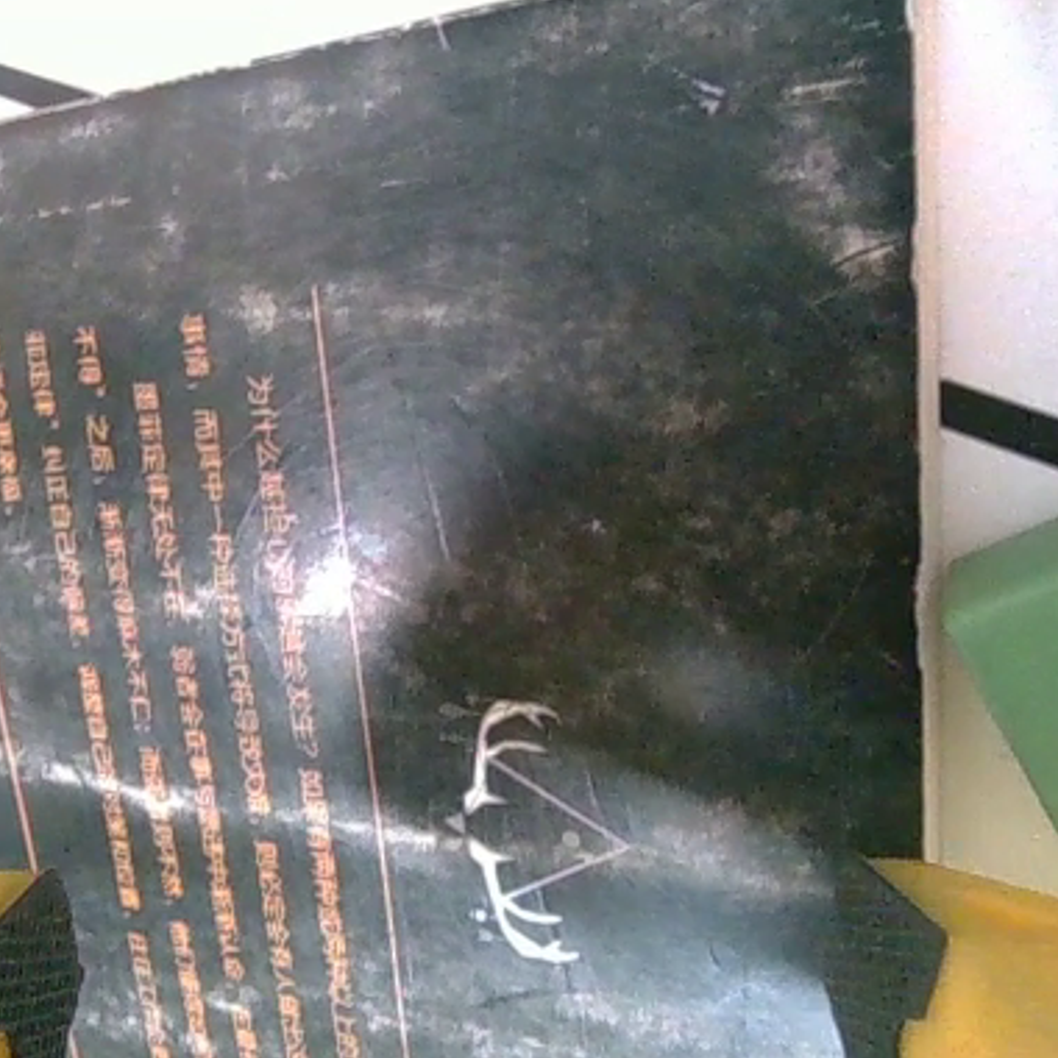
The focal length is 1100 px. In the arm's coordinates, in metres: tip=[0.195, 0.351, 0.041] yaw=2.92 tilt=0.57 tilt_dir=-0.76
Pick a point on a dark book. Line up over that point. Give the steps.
Dark book: pixel (313, 505)
Where the gripper would land: (552, 821)
Gap right in the picture ≈ -0.025 m
Gap up in the picture ≈ 0.031 m
Picture right, in the arm's axes = (cos(yaw), sin(yaw)) = (cos(2.92), sin(2.92)) = (-0.976, 0.220)
Picture up, in the arm's axes = (-sin(yaw), cos(yaw)) = (-0.220, -0.976)
Move = gap right · picture right + gap up · picture up = -0.025 · (-0.976, 0.220) + 0.031 · (-0.220, -0.976) = (0.018, -0.036) m
Target = tip + move = (0.195, 0.351) + (0.018, -0.036) = (0.213, 0.315) m
Distance to move = √(0.018² + (-0.036)²) = 0.040 m
Lined up before the move (within 0.02 m)? 0.040 ≥ 0.02, so no
